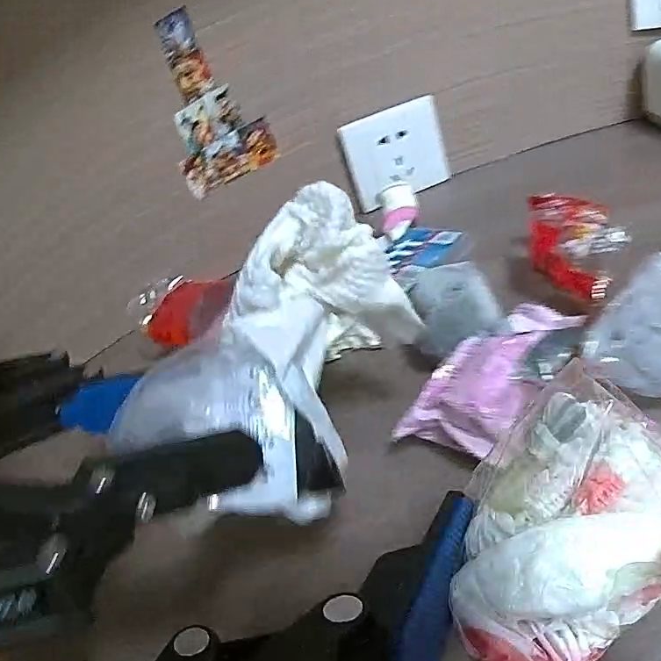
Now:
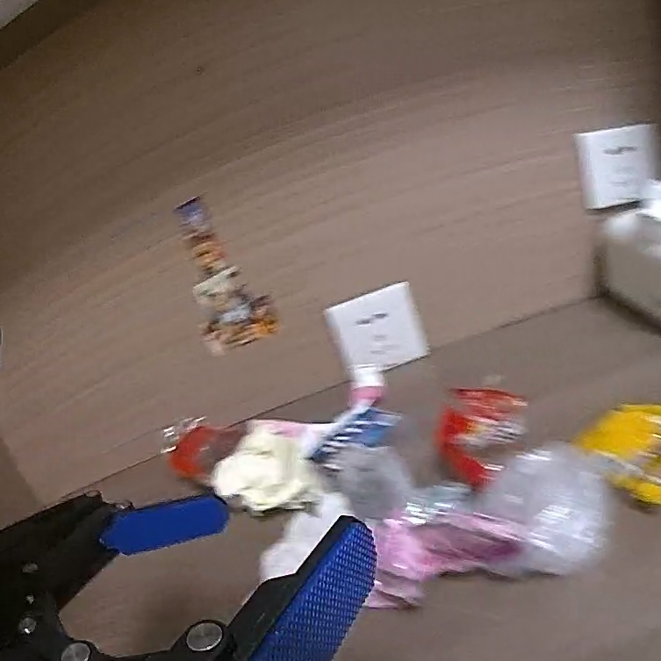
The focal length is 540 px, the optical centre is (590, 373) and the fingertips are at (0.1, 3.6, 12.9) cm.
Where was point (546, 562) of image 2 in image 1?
out of view
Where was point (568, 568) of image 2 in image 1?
out of view
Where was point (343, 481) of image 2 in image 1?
[425, 304]
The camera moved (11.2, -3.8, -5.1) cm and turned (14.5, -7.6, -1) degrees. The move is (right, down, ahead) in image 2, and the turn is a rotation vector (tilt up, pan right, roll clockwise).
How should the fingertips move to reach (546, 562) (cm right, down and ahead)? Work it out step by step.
In image 1: out of view, so can't triangulate
Depth ≈ 27.4 cm
Right of the camera ≈ -2.3 cm
Down from the camera ≈ 10.0 cm
From the fingertips = (right, down, depth) - fingertips = (-2.3, 10.0, 27.4) - (0.1, 3.6, 12.9) = (-2.4, 6.4, 14.5) cm
Between the fingers? no
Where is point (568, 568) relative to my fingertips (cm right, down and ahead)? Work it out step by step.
In image 1: out of view, so can't triangulate
Depth ≈ 27.9 cm
Right of the camera ≈ -1.2 cm
Down from the camera ≈ 10.6 cm
From the fingertips = (right, down, depth) - fingertips = (-1.2, 10.6, 27.9) - (0.1, 3.6, 12.9) = (-1.3, 7.0, 15.0) cm
Between the fingers? no
